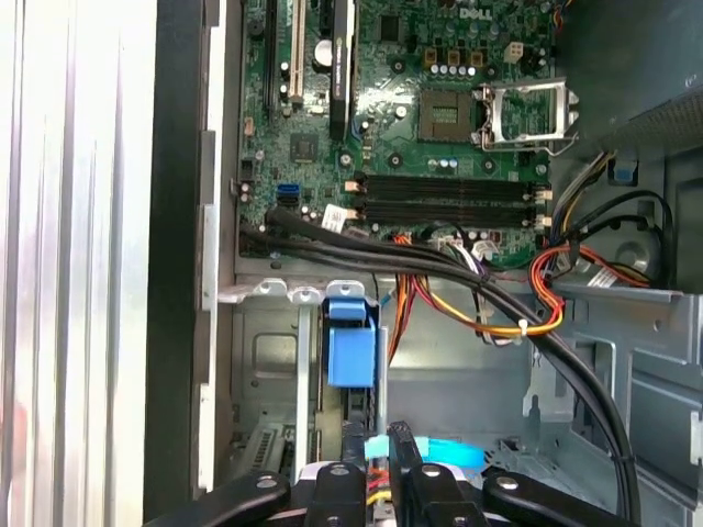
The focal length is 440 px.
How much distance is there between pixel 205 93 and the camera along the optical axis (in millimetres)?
183

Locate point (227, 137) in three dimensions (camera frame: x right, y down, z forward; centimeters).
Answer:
(-8.7, -9.2, 30.5)

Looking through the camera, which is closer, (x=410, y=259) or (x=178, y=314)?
(x=178, y=314)

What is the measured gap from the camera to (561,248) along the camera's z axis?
31.4 cm

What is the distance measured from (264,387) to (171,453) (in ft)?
0.566

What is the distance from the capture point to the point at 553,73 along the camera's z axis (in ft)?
1.136

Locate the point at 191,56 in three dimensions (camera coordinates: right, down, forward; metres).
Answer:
(-0.066, -0.087, 0.177)

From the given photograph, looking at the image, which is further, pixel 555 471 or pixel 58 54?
pixel 58 54

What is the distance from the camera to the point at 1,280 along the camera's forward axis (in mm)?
338

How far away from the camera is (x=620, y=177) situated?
36.2 centimetres

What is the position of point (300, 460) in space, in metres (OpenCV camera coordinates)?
(-0.024, 0.090, 0.202)

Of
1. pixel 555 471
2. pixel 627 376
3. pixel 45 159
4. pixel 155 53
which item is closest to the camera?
pixel 155 53

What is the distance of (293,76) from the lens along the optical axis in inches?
12.82

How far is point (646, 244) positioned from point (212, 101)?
0.361 m

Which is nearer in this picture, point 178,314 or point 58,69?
point 178,314

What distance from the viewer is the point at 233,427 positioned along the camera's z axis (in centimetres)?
34.3

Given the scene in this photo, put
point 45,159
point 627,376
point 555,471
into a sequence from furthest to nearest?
point 45,159 > point 555,471 > point 627,376

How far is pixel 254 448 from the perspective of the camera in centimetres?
30.3

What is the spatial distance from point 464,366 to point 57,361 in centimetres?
32.9

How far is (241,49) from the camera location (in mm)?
332

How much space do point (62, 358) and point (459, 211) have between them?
0.335m

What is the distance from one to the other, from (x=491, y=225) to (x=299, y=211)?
15.1 centimetres

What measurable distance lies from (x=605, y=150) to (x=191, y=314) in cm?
32.5
